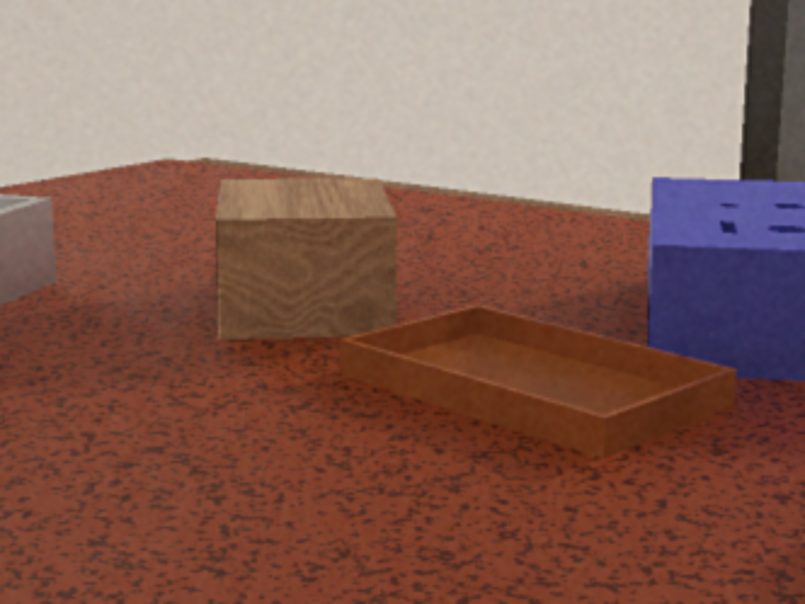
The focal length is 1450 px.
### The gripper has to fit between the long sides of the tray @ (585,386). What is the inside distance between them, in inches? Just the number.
2.9

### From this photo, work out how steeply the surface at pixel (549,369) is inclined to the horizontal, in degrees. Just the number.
0

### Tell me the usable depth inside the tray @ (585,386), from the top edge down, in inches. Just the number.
0.5

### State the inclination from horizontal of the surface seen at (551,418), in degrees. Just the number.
89

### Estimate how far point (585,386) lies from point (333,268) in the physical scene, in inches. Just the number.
5.0

